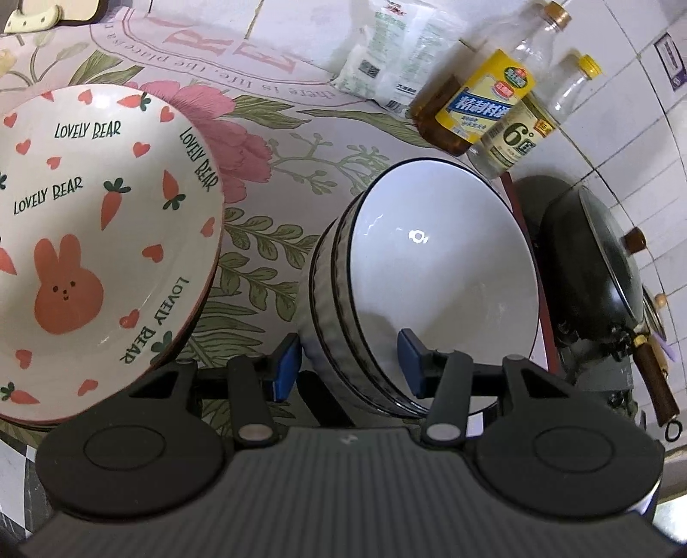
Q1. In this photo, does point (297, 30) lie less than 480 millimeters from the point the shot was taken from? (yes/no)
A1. yes

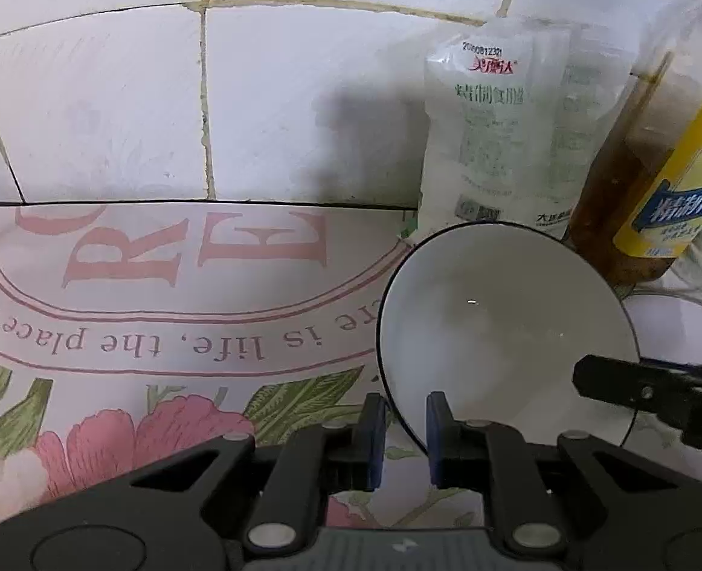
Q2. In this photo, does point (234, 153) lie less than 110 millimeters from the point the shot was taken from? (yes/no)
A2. no

